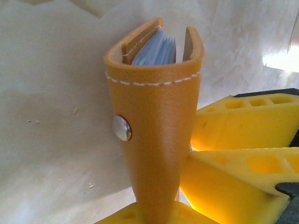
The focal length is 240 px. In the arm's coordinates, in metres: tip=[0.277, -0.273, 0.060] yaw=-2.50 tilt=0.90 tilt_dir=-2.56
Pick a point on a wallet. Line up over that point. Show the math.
Wallet: at (155, 134)
Where the gripper would land: (85, 172)
Error right in the image ≈ -0.008 m (as if seen from straight overhead; perspective puts the point's pixel right of the landing spot)
Error up in the image ≈ 0.044 m
Image right, in the arm's axes = (cos(yaw), sin(yaw)) = (cos(-2.50), sin(-2.50)) = (-0.801, -0.598)
Image up, in the arm's axes = (-sin(yaw), cos(yaw)) = (0.598, -0.801)
Move = error right × image right + error up × image up = -0.008 × (-0.801, -0.598) + 0.044 × (0.598, -0.801) = (0.033, -0.030) m
New position = tip + move = (0.277, -0.273) + (0.033, -0.030) = (0.310, -0.303) m
Distance to move = √(0.033² + (-0.030)²) = 0.045 m
Lined up before the move (within 0.02 m)? 0.045 ≥ 0.02, so no
